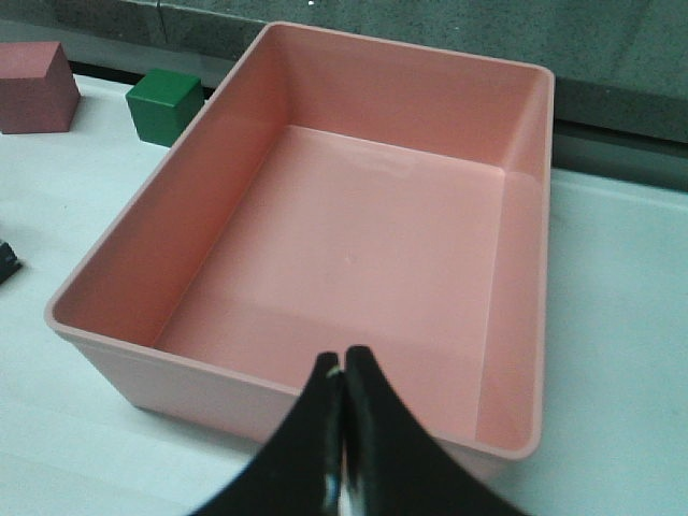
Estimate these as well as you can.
Query: How much depth separates the spot at pixel (x=506, y=367) from the spot at pixel (x=254, y=177)? Answer in cm. A rough figure will do.
Result: 17
Query: Let me know the depth of the spot at pixel (x=172, y=484). Answer in cm. A rough figure will do.
Result: 31
Query: From this vantage point, how far off is the spot at pixel (x=139, y=261)? Answer in cm. A rough figure will do.
Result: 32
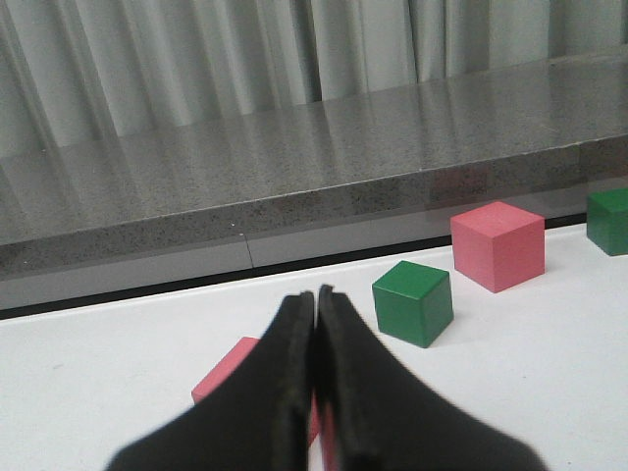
Query: How much depth separates the spot at pixel (x=258, y=418) from the spot at pixel (x=567, y=282)? Answer in cm. A rough figure will do.
Result: 38
Query: Let me know the depth of the spot at pixel (x=400, y=409). Answer in cm. A rough figure will do.
Result: 7
Query: From this vantage point, how far off is the spot at pixel (x=309, y=271)? Answer in cm. A rough figure will do.
Result: 56
